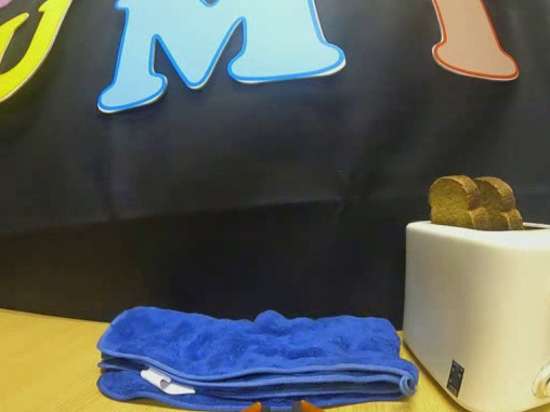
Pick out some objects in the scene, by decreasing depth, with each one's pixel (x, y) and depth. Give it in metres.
blue towel: [185, 360], 0.316 m
brown bread slice: [454, 200], 0.290 m
brown bread slice: [495, 195], 0.267 m

